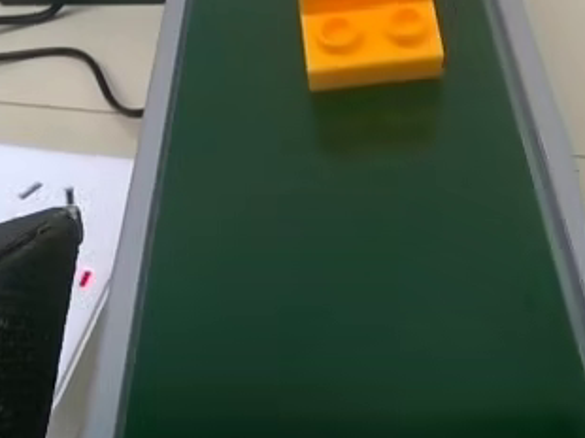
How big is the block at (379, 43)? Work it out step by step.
True size ~ 3.2 cm
Opposite edges: (304, 52), (439, 37)
Size in the image = sqrt((439 - 304)**2 + (52 - 37)**2) = 136 px
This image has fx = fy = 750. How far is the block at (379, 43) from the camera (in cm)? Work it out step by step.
Distance from the camera = focal length * true size / size in the image = 750 * 3.2 / 136 = 17.6 cm
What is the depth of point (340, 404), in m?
0.126
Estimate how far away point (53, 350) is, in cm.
8.7
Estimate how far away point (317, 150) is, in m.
0.169
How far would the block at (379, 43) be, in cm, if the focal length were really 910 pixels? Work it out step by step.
Distance from the camera = focal length * true size / size in the image = 910 * 3.2 / 136 = 21.4 cm
